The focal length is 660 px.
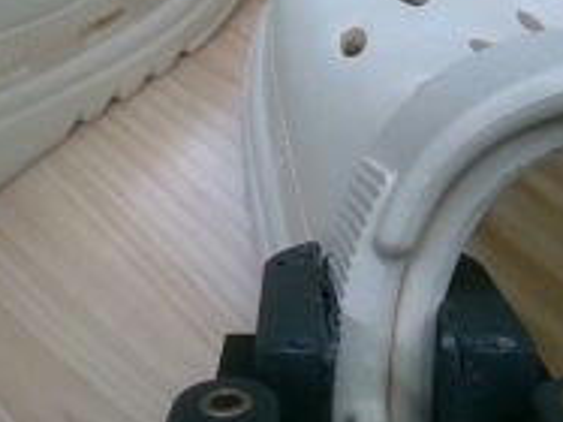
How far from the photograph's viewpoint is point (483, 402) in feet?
0.237

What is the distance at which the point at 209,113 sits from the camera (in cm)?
24.4

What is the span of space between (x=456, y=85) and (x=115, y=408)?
15.7cm

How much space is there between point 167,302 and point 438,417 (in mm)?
145

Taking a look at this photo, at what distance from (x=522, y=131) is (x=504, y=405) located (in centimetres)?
3.4

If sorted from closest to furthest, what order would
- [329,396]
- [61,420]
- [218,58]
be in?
[329,396] < [61,420] < [218,58]

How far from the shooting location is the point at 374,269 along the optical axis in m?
0.085

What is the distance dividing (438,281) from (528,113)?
2.4 cm

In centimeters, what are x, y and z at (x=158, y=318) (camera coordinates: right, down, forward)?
(-3.9, 3.5, 21.2)

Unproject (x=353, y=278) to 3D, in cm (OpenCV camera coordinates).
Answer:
(1.0, 0.9, 8.5)

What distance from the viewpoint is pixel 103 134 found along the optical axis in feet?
0.803

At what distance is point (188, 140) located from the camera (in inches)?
9.46

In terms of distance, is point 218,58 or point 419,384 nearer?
point 419,384

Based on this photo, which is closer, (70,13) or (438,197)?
(438,197)

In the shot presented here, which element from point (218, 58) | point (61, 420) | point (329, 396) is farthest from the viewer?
point (218, 58)

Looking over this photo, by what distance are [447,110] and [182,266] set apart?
5.88 inches

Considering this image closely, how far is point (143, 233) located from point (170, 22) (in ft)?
0.249

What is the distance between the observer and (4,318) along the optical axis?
217 millimetres

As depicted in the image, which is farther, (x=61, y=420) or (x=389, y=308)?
(x=61, y=420)

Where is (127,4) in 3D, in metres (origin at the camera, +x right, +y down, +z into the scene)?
(-0.050, -0.067, 0.224)

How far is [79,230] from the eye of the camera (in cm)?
22.8

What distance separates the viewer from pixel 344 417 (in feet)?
0.273

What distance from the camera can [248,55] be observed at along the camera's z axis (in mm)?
251
